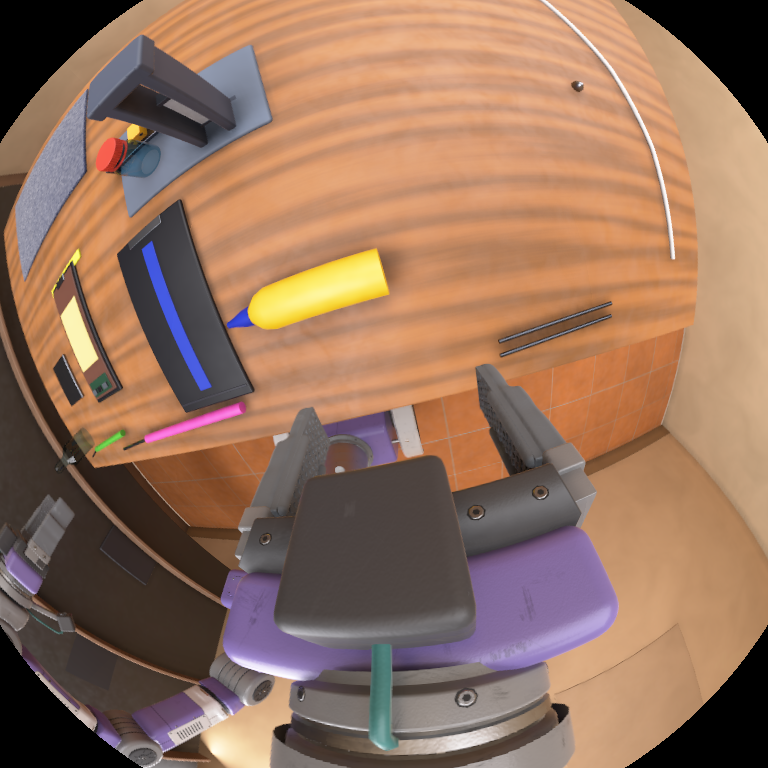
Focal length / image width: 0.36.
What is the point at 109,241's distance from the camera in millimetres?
236

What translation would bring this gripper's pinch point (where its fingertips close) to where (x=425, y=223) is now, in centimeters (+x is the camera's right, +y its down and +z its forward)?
(3.9, -19.4, 11.1)

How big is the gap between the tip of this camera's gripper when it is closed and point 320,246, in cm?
22.5

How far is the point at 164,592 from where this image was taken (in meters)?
0.69

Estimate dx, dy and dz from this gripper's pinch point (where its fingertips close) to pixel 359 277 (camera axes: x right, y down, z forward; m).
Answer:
(-0.032, -0.117, 0.094)

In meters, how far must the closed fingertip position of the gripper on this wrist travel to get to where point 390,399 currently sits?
0.22

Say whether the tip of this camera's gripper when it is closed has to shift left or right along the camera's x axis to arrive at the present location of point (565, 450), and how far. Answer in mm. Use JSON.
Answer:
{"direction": "right", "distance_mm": 52}

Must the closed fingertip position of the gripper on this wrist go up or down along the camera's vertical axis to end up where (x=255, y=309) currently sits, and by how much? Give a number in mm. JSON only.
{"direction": "up", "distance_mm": 94}

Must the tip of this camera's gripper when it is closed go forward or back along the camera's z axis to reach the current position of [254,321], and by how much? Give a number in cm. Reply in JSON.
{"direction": "forward", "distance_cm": 12.2}

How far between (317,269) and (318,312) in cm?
4.6

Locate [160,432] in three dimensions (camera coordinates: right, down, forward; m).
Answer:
(-0.422, 0.092, 0.389)

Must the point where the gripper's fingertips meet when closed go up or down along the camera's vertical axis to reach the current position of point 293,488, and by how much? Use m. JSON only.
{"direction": "down", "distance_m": 0.030}

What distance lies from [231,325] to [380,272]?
0.629 ft

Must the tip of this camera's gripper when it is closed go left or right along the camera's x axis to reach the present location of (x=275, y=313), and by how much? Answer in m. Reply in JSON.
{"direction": "left", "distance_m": 0.123}

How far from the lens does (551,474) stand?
0.202 ft

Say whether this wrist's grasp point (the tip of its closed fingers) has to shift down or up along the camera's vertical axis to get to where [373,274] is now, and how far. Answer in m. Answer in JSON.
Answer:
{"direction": "up", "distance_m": 0.119}

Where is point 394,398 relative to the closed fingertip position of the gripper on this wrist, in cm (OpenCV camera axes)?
(0.6, 0.7, 21.9)

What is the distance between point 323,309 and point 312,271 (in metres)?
0.04

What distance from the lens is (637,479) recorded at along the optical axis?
1.22 m

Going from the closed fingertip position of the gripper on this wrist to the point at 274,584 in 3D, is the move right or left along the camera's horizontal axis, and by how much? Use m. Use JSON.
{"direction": "left", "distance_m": 0.036}
